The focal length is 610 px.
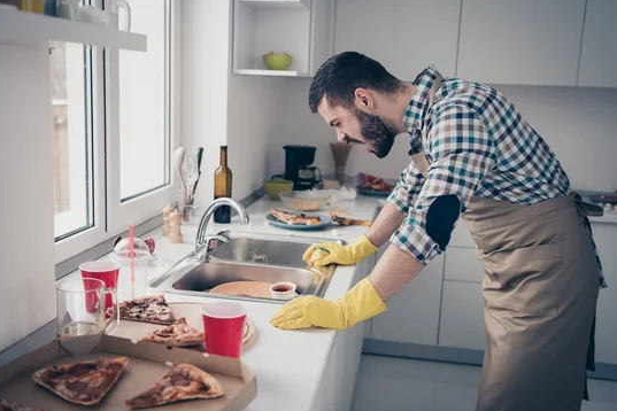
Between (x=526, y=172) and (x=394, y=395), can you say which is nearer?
(x=526, y=172)

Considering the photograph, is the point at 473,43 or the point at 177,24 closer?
the point at 177,24

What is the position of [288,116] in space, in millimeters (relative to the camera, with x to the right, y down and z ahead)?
(-118, -539, 3673)

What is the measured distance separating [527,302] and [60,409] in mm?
1335

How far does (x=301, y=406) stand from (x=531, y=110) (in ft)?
9.16

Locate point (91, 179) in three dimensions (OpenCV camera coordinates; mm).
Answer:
(-696, -83, 1933)

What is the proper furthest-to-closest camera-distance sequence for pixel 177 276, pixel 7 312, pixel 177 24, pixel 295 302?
pixel 177 24 > pixel 177 276 > pixel 295 302 > pixel 7 312

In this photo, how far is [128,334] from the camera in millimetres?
1340

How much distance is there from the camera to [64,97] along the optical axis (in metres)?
2.12

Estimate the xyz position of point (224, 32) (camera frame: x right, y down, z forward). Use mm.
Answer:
(-349, -718, 2518)

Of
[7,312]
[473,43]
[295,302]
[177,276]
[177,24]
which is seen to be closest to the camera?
[7,312]

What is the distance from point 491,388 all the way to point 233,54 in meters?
1.65

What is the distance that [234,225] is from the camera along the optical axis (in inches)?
98.4

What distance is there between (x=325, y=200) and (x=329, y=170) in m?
0.77

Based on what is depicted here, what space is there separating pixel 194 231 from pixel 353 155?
156 cm

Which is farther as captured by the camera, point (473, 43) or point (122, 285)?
point (473, 43)

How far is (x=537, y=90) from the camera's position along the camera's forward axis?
341 centimetres

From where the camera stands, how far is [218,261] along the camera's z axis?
6.53 ft

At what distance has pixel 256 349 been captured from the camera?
4.39ft

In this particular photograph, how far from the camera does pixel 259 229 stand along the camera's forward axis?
2.47 metres

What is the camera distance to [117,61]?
1971 mm

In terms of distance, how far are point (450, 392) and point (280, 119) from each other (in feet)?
5.92

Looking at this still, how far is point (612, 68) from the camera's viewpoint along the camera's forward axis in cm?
303
